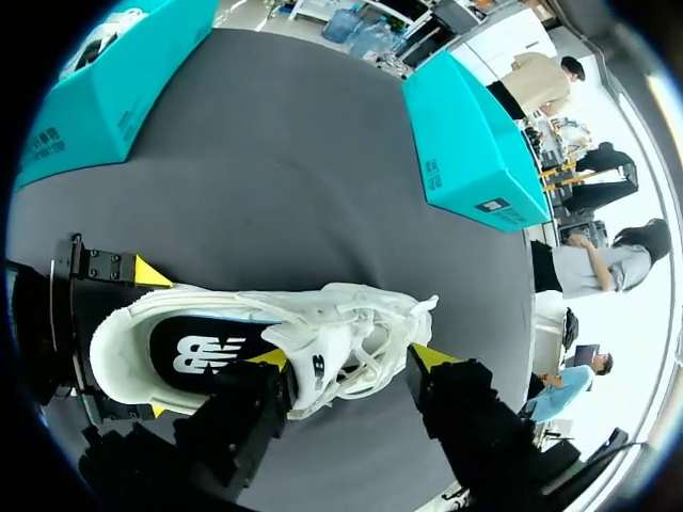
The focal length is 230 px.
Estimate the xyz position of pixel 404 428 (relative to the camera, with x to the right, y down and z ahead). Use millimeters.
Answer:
(71, 242, 257)

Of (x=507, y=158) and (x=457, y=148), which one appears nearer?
(x=457, y=148)

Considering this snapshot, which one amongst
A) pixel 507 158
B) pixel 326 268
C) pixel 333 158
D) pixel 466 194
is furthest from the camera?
pixel 507 158

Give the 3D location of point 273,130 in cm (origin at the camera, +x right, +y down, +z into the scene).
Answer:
(-9.6, -15.3, 21.5)

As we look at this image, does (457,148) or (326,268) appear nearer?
(326,268)

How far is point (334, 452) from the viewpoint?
19.9 centimetres

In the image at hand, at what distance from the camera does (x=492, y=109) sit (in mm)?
392

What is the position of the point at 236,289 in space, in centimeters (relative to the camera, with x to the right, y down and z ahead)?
(-10.8, 2.4, 18.1)

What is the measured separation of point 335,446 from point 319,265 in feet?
0.721

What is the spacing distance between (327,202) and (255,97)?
17.3 centimetres

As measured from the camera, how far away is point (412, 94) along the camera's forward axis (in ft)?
1.107

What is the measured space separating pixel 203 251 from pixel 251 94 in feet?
0.674

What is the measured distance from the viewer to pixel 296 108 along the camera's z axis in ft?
0.763

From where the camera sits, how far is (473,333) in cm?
36.3

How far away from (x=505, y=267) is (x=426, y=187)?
0.333 metres

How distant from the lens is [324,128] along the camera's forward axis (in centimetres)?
25.1

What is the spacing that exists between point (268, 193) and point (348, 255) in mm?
108

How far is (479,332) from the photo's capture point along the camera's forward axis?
0.378 meters

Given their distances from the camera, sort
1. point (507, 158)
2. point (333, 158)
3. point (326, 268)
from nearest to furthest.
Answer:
point (326, 268)
point (333, 158)
point (507, 158)

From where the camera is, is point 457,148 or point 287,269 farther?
point 457,148

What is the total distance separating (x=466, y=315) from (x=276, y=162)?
374 millimetres

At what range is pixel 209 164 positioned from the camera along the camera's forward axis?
0.175m

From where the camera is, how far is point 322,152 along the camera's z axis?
0.245 m
